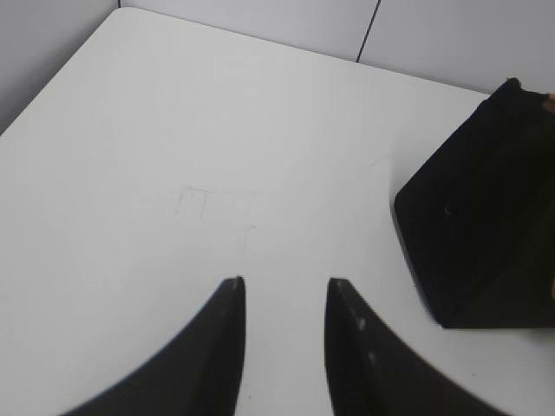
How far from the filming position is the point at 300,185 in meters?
0.506

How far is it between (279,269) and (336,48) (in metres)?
0.429

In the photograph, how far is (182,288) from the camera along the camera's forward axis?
0.392 meters

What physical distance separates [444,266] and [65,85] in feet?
1.662

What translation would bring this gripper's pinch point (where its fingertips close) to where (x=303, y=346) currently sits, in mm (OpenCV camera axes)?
(19, 99, 251)

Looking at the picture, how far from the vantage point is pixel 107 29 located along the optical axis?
0.669 metres

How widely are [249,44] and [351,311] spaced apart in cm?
67.2

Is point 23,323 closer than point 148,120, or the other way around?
point 23,323

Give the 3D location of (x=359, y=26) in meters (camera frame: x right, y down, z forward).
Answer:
(0.124, -0.261, 0.663)

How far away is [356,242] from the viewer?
460mm

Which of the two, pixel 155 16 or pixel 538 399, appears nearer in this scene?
pixel 538 399

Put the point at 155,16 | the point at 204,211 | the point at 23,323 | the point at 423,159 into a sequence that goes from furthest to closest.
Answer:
the point at 155,16, the point at 423,159, the point at 204,211, the point at 23,323

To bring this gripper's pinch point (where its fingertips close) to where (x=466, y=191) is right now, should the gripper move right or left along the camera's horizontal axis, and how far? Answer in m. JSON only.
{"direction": "right", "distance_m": 0.165}

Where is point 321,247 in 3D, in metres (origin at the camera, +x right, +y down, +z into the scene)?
(0.044, 0.055, 0.447)

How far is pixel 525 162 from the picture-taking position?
0.329m

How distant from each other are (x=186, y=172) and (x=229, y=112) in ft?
0.428

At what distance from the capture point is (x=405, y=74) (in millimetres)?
704

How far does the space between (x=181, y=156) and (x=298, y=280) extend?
0.207 metres

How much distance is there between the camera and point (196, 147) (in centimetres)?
51.9

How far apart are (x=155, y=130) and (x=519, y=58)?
1.755 feet

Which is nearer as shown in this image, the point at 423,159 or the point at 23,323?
the point at 23,323

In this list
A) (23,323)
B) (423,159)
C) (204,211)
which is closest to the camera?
(23,323)

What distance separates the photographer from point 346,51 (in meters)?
0.698

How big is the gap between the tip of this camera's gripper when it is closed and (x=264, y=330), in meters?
0.272

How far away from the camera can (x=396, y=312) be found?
0.408 meters

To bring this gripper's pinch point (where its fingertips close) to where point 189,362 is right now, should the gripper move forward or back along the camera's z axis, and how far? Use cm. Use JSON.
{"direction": "back", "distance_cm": 4.4}

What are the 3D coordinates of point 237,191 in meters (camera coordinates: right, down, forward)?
(-0.048, -0.005, 0.484)
